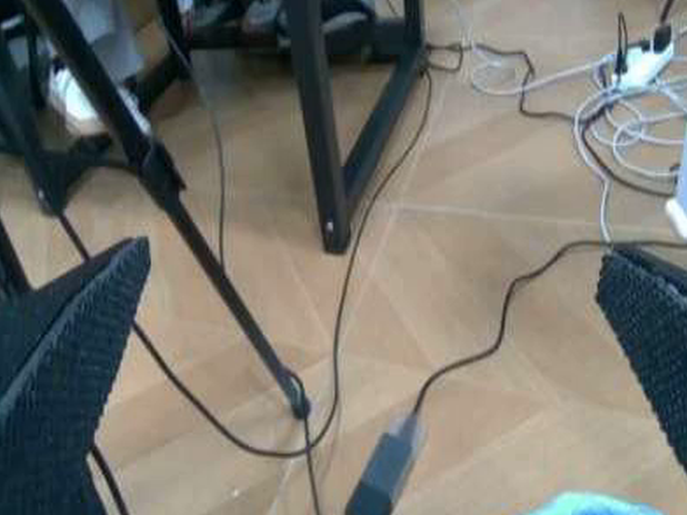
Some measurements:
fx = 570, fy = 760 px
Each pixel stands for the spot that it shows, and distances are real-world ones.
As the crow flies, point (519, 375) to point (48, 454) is 38 in.
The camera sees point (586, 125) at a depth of 56 in.
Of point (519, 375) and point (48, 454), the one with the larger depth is point (519, 375).
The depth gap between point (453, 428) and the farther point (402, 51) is 31 in.
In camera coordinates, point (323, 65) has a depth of 43 in.
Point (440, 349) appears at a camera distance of 41 in.
